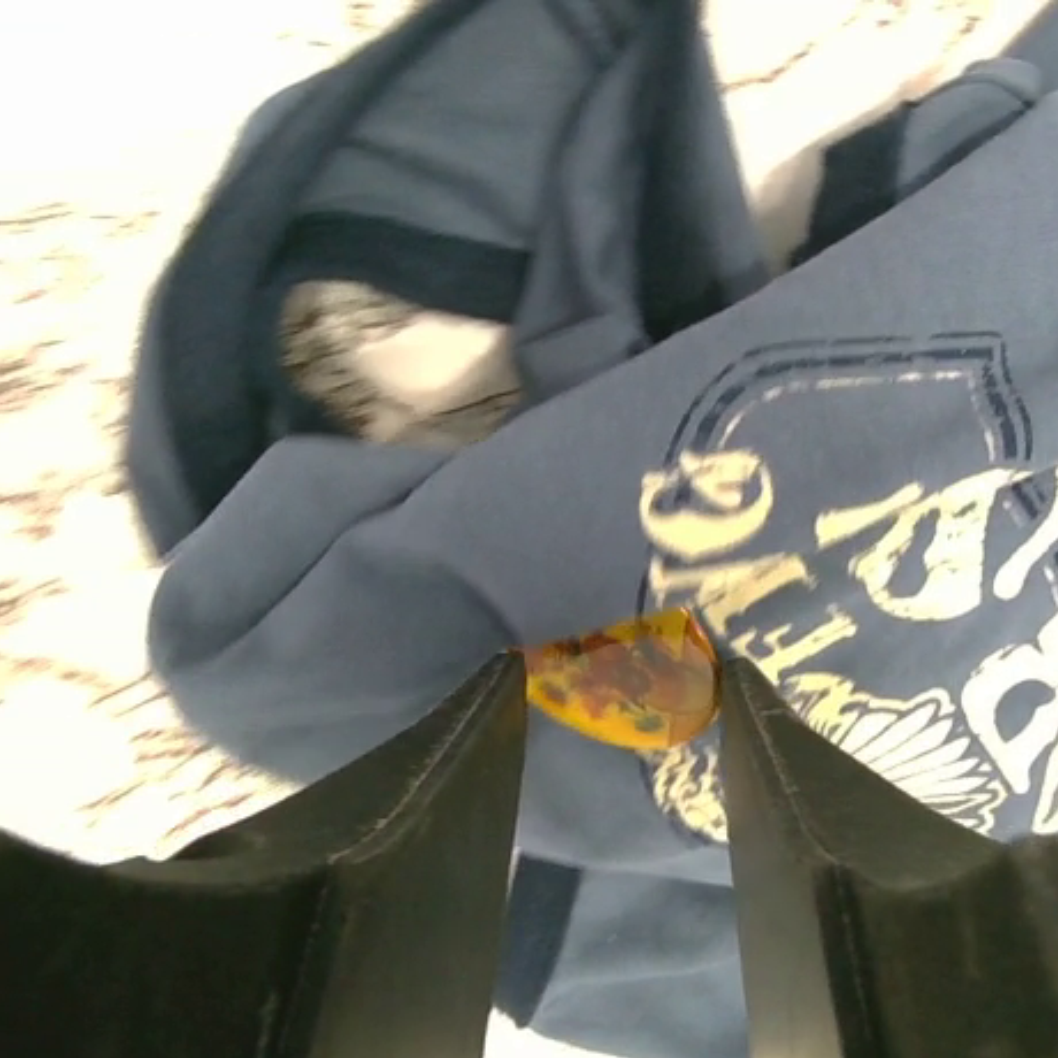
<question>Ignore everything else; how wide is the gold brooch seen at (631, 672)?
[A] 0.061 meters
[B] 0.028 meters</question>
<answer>B</answer>
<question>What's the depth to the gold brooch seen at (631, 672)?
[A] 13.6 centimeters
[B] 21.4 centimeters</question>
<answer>A</answer>
